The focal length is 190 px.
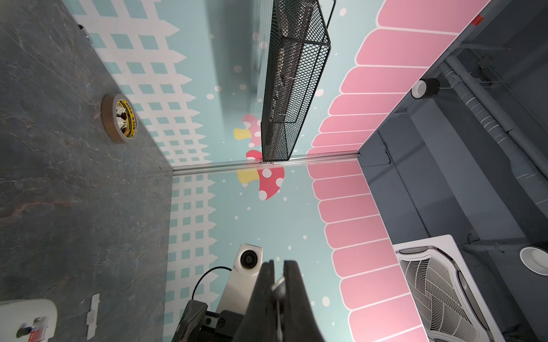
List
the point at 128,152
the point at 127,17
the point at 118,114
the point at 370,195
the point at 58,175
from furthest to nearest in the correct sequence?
the point at 370,195 > the point at 128,152 > the point at 118,114 > the point at 127,17 > the point at 58,175

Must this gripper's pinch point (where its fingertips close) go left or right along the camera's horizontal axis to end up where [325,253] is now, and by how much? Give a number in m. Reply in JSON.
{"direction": "right", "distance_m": 0.209}

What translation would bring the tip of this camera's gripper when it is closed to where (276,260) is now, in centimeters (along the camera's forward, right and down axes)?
(68.3, 0.1, 31.1)

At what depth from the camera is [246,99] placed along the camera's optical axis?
61.0 cm

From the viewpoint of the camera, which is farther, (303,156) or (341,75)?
(303,156)

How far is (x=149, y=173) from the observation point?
1.871ft

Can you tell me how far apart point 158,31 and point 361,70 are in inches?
21.73

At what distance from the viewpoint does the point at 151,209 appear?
560 millimetres

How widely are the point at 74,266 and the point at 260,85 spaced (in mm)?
530

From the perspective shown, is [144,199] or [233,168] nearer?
[144,199]

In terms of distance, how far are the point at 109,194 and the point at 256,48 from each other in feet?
1.447

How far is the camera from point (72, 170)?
296 mm

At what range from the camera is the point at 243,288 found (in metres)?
0.241

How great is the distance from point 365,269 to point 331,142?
551 millimetres

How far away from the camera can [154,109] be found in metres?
0.574

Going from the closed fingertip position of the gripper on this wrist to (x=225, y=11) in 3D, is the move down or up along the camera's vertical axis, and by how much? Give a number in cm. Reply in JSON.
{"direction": "up", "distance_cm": 34.9}

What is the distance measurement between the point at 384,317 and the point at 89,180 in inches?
39.03

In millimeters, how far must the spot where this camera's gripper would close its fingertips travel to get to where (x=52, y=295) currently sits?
346

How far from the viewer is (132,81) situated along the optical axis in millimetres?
484

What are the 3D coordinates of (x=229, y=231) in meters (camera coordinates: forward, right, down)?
(0.806, -0.196, 0.257)

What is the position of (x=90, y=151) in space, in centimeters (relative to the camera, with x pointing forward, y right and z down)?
(33.5, -32.6, -2.4)

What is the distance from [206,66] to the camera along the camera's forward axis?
0.489m

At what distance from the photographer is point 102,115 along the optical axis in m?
0.375

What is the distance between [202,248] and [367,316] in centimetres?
68.4

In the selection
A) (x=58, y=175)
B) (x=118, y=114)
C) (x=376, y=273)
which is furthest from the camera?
(x=376, y=273)

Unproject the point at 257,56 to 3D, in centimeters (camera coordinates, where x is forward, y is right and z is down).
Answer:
(49.1, -4.9, -26.4)

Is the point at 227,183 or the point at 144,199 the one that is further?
the point at 227,183
